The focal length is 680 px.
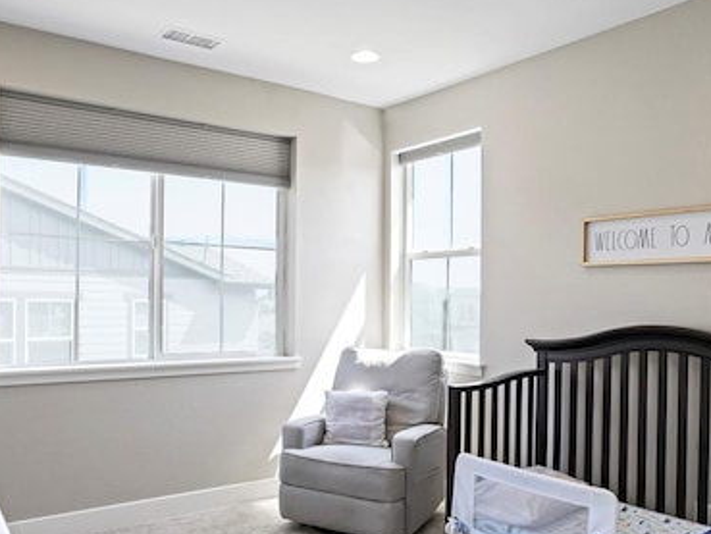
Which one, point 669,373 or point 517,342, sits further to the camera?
point 517,342

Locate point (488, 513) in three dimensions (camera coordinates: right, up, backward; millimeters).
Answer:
(545, -1014, -2767)

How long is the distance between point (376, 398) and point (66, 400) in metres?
1.62

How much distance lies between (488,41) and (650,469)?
7.09 feet

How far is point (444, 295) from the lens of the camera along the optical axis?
4286 millimetres

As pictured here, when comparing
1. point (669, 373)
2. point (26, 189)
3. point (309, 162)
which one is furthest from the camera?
point (309, 162)

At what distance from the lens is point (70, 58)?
349 cm

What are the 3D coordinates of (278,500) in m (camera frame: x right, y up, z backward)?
(-0.44, -1.32, -3.82)

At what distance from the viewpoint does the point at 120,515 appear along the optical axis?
3526 mm

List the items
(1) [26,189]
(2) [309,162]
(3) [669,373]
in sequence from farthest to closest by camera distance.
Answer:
(2) [309,162], (1) [26,189], (3) [669,373]

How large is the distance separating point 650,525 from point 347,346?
2238 mm

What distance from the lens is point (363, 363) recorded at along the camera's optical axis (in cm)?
399

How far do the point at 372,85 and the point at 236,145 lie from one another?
0.91m

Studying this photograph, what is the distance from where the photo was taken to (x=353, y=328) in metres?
4.50

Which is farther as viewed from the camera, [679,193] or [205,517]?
[205,517]

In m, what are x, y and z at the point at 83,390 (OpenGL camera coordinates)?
(-1.40, -0.64, -3.48)

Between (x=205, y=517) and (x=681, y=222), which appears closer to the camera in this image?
(x=681, y=222)

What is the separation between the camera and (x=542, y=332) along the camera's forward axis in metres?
3.52

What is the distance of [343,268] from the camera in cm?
445

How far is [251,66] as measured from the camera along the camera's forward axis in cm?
388

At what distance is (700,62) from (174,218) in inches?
109

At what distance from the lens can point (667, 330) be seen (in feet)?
9.31

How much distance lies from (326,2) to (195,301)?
1858mm
